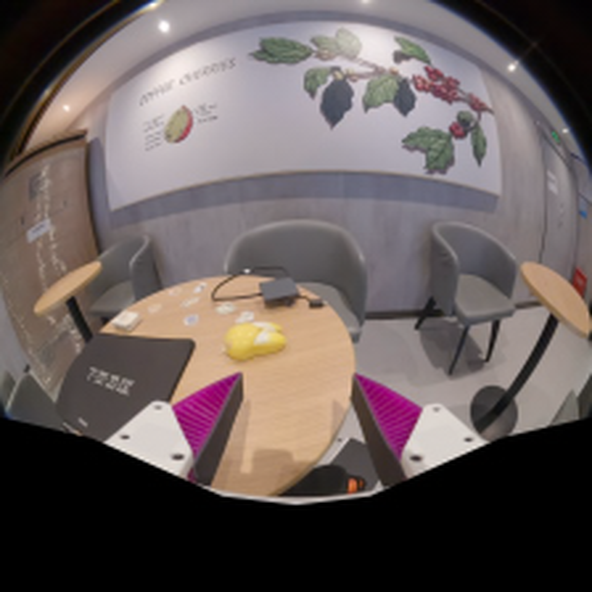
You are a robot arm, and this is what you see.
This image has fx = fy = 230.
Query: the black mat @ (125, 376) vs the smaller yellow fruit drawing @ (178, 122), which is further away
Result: smaller yellow fruit drawing
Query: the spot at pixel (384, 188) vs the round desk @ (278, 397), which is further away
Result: spot at pixel (384, 188)
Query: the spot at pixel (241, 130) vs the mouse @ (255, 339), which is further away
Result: spot at pixel (241, 130)
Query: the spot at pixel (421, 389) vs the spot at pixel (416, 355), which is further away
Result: spot at pixel (416, 355)
